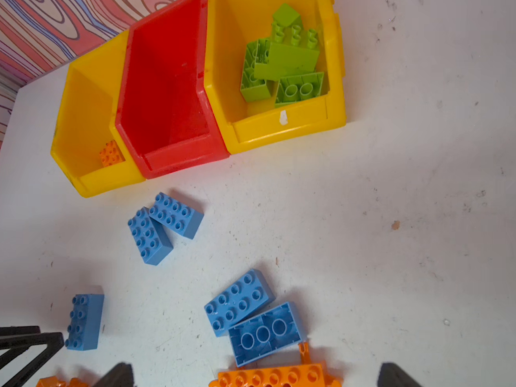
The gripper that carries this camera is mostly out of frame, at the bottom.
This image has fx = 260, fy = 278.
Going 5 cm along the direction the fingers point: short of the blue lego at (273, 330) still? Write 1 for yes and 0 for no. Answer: 1
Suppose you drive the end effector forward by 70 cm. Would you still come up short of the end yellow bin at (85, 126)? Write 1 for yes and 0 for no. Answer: 0
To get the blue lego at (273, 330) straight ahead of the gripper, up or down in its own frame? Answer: down
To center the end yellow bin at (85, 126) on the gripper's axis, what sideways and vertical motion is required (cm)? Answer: left: 25.6 and up: 4.0
